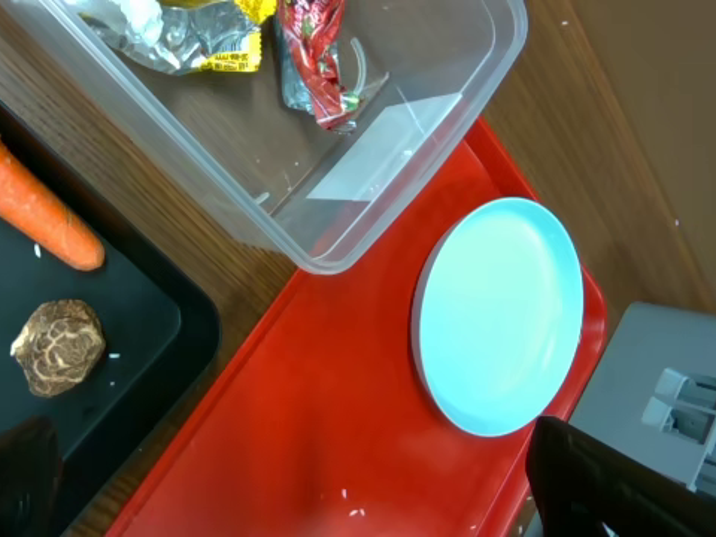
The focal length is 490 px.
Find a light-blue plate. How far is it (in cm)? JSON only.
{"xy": [497, 305], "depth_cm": 39.3}
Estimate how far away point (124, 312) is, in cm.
25.8
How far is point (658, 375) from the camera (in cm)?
43.3
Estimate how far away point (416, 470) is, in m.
0.367
